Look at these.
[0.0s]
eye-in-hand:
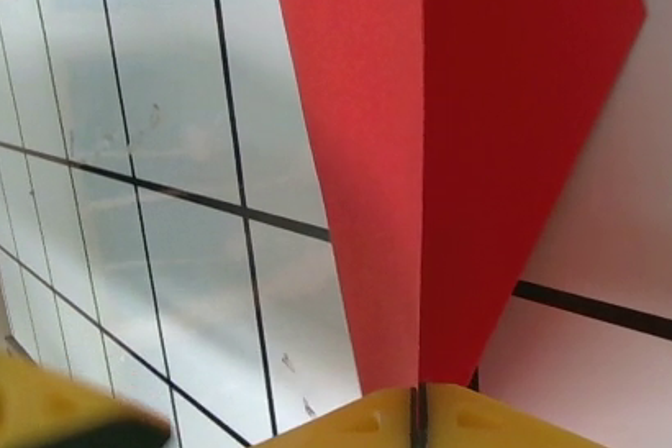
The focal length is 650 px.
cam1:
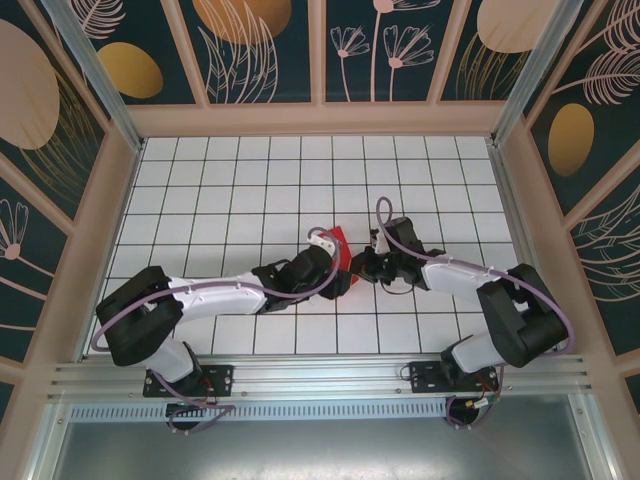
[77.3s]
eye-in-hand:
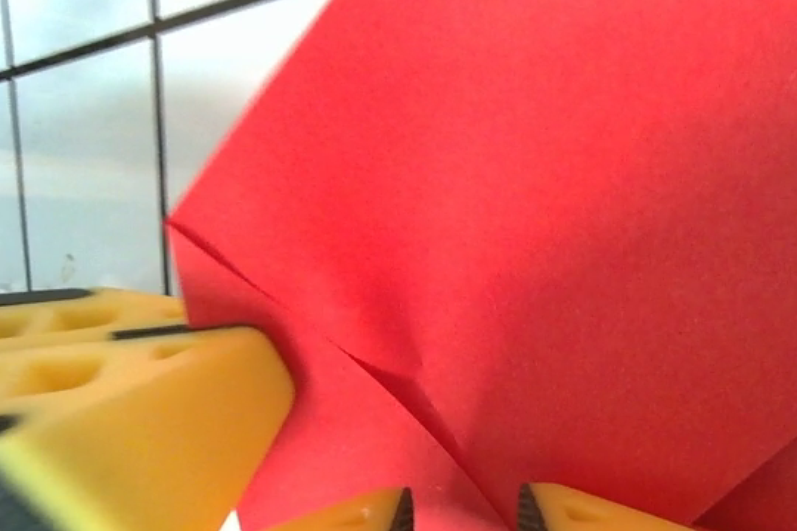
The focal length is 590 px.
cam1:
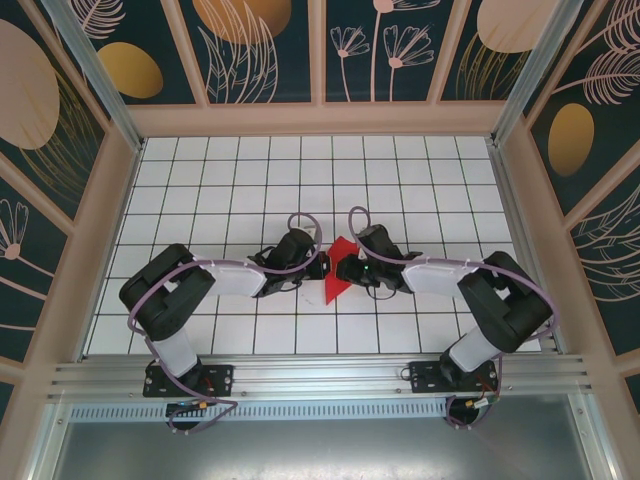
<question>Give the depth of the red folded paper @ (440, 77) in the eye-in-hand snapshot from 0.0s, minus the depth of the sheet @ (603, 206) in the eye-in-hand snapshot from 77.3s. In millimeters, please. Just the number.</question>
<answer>32</answer>
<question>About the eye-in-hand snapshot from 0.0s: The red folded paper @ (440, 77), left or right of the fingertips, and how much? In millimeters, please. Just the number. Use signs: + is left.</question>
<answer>-4</answer>
